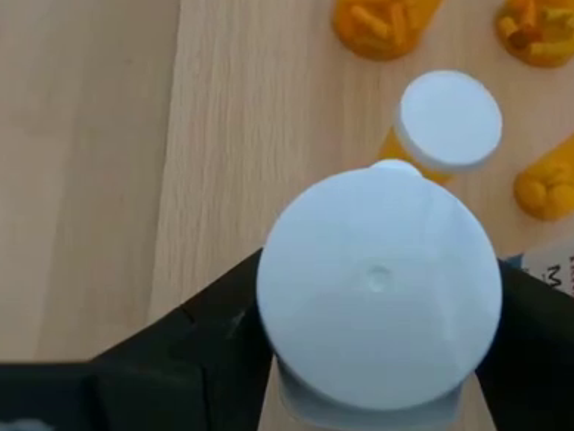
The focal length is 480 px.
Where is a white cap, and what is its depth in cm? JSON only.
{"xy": [379, 292], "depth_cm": 7.7}
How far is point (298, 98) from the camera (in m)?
0.185
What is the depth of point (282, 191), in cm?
17.3
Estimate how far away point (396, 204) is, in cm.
8.3
